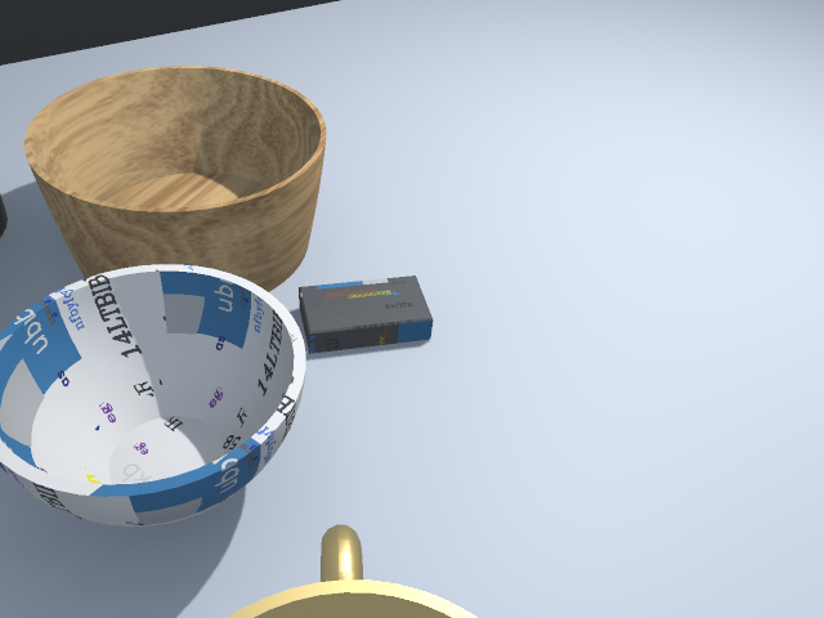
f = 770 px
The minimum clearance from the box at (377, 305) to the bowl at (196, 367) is 3.6cm.
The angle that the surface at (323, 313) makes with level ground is 0°.
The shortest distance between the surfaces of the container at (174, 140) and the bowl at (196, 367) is 2.4cm.
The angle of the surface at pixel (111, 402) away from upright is 40°.
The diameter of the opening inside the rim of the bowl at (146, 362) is 9.6cm.
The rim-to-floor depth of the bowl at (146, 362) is 5.1cm.
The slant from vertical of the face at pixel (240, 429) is 42°.
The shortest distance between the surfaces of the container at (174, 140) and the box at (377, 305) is 1.6cm.
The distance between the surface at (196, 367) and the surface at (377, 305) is 8.5cm.
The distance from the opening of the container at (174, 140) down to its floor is 5.8cm.
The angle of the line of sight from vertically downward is 48°.
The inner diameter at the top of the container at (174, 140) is 12.6cm.
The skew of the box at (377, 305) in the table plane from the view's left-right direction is 14°.
